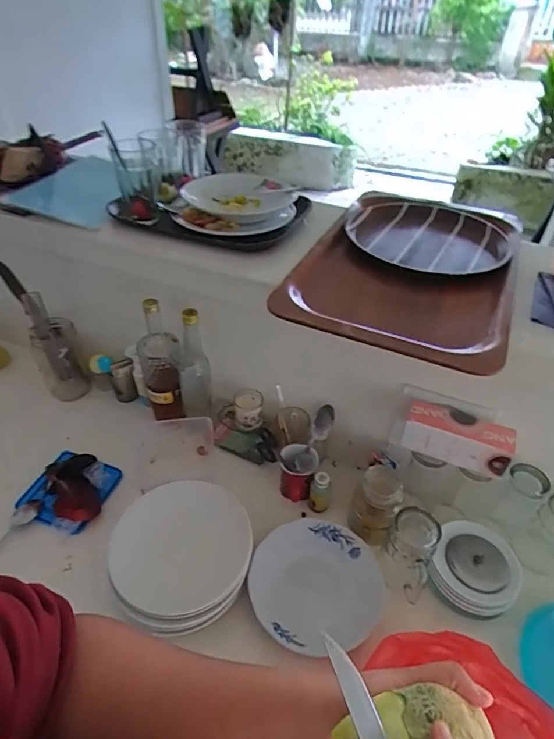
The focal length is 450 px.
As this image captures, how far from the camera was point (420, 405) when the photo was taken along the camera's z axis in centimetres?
70.1

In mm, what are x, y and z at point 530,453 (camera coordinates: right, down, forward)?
(391, 130, 692)

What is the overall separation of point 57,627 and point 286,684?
0.560ft

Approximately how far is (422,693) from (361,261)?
2.022ft

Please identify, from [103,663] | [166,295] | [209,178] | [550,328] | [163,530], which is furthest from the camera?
[209,178]

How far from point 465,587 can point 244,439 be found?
17.21 inches

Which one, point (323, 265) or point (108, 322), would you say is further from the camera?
point (108, 322)

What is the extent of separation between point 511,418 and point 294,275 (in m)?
0.387

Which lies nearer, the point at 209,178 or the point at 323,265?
the point at 323,265

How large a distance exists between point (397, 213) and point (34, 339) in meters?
0.750

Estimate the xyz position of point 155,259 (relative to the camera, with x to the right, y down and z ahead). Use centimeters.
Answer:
(-20.3, -18.4, 75.2)

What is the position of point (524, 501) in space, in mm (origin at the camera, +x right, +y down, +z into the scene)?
(396, 212, 718)

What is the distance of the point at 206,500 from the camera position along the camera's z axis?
705mm

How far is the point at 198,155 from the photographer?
35.48 inches

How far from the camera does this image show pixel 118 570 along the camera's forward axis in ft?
2.115

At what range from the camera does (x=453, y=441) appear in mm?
658

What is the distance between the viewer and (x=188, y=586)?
2.042ft

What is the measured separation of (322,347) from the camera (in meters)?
0.794

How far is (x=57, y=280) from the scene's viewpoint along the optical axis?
0.886 meters

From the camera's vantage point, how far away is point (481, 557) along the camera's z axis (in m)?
0.692

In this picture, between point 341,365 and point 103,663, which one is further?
point 341,365

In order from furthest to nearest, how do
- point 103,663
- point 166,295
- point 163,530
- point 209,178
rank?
point 209,178, point 166,295, point 163,530, point 103,663

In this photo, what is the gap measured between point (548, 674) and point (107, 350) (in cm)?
91.6
